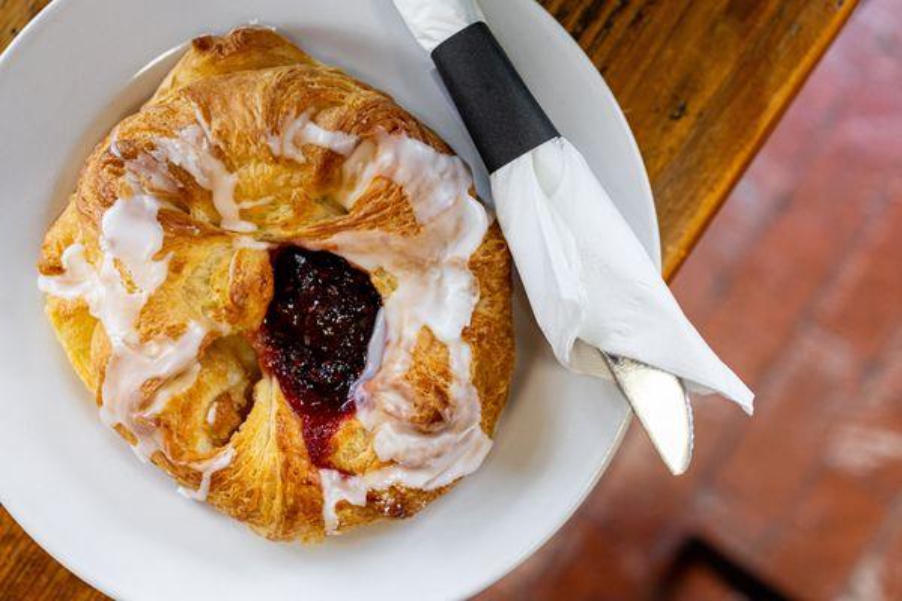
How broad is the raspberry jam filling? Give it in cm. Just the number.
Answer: 3.0
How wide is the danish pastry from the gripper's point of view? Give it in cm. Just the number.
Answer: 13.5
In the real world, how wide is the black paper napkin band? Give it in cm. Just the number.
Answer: 1.9
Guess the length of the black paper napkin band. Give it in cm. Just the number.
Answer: 3.8
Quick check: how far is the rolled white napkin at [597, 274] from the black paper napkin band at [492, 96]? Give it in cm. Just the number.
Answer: 5.6
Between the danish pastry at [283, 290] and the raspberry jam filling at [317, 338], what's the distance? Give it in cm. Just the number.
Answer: 1.6
